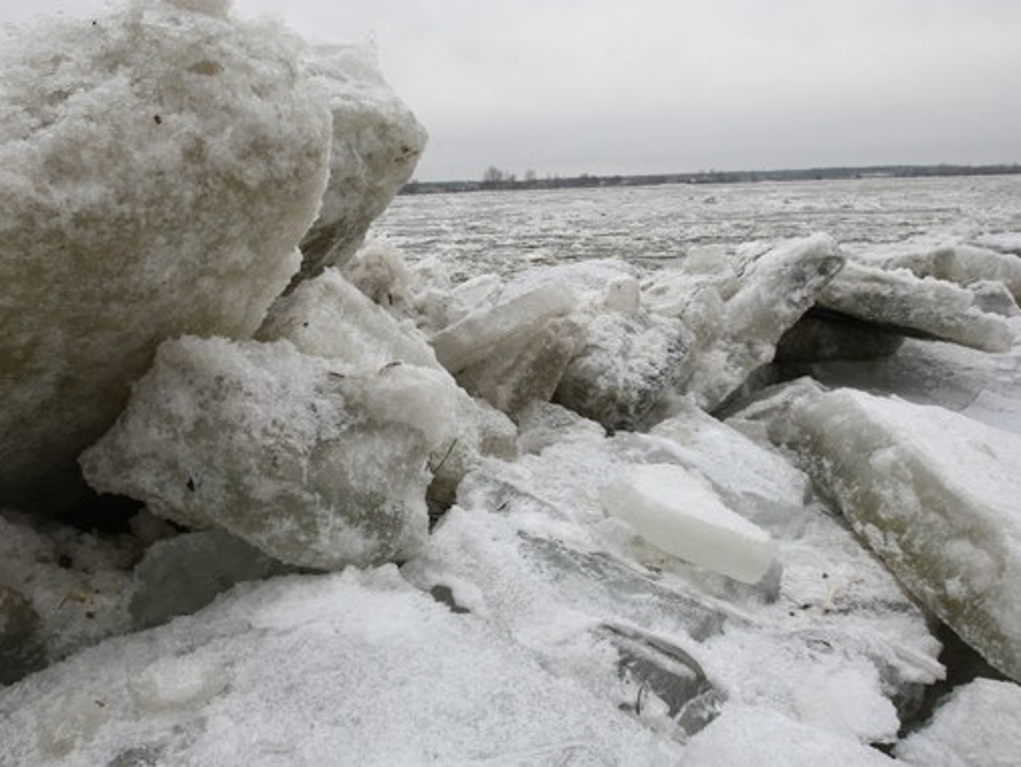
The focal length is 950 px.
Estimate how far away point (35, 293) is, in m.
1.779
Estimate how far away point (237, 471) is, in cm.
197.5
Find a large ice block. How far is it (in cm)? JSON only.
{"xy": [358, 152], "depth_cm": 279.3}
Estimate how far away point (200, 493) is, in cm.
197.1
